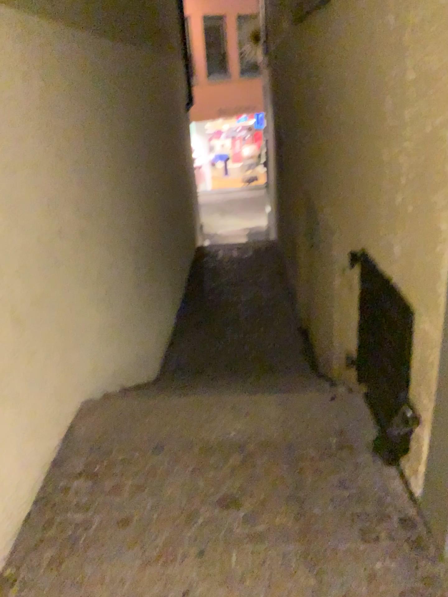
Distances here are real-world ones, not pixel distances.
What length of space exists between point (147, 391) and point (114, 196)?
49.2 inches

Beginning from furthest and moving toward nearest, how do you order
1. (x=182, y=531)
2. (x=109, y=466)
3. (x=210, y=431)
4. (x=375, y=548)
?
1. (x=210, y=431)
2. (x=109, y=466)
3. (x=182, y=531)
4. (x=375, y=548)

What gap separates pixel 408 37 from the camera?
1474 millimetres

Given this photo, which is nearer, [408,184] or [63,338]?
[408,184]

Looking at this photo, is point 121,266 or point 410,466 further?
point 121,266

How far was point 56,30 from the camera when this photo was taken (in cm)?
228

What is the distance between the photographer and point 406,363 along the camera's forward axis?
1.72 metres

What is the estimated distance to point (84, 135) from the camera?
2582 mm

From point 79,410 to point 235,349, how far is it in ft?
7.42

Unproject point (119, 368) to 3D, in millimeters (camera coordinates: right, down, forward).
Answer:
(-638, 470, 3055)

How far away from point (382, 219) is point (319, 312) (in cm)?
208

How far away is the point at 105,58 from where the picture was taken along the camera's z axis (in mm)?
3055

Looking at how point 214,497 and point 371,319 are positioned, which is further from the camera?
point 371,319

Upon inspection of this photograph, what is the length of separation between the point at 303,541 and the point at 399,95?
4.72 ft

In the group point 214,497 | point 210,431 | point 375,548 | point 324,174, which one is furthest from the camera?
point 324,174

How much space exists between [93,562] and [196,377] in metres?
1.93

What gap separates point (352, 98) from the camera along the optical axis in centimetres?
217

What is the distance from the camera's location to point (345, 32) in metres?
2.19

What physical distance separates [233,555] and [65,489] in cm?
69

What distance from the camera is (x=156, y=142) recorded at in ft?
15.7

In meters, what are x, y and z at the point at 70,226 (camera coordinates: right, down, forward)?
(-0.72, -0.31, 2.33)

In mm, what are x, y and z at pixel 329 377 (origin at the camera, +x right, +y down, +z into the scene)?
(744, 602, 3490)

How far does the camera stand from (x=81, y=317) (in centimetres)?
243
